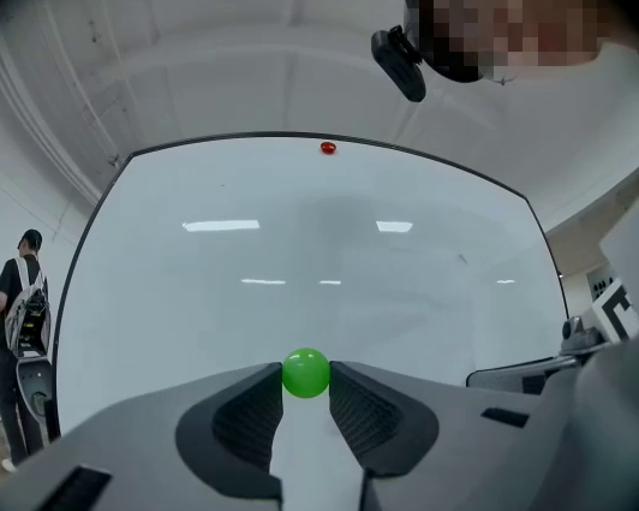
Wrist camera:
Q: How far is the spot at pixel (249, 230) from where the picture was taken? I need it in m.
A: 0.230 m
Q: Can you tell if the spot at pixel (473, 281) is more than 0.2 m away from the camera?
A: yes
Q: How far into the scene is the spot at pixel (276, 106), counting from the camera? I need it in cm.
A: 35.0 cm
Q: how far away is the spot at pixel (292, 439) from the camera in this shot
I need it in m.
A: 0.129 m
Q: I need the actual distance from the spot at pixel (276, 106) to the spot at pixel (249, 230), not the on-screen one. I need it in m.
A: 0.331 m
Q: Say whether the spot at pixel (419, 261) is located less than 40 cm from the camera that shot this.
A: yes
